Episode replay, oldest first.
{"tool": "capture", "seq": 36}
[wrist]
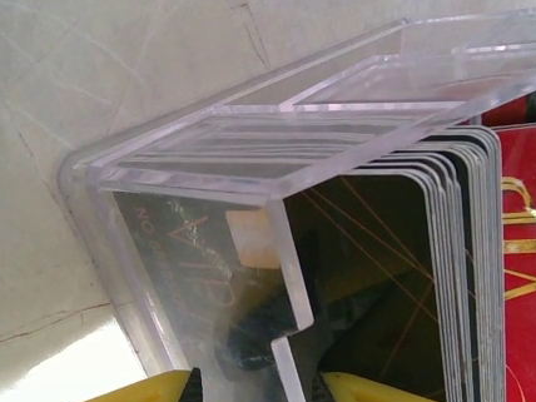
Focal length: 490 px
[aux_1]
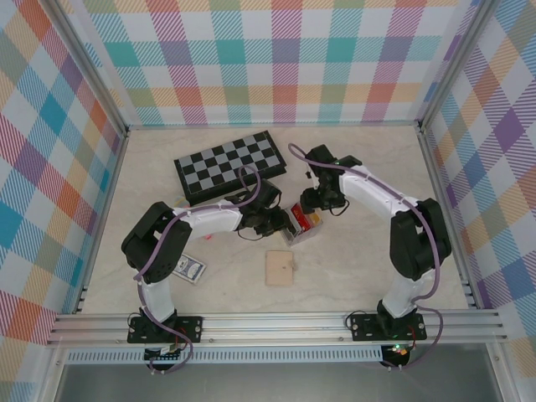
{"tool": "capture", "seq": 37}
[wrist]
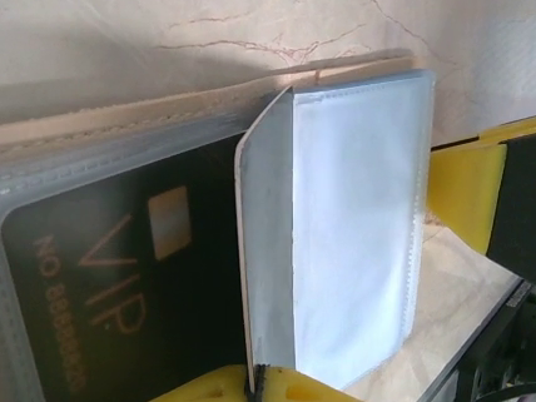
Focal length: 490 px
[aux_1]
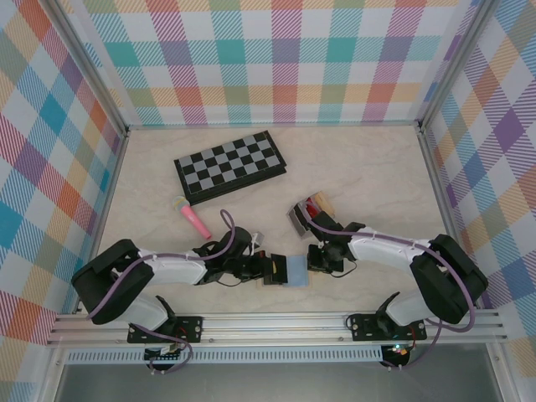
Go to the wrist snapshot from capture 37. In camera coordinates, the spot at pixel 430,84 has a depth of 0.152m.
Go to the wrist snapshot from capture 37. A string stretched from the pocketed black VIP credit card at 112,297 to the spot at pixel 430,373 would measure 0.215m.
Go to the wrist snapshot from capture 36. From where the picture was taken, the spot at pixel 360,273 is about 0.071m away.
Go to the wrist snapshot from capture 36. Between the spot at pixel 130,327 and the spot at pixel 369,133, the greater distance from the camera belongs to the spot at pixel 130,327.
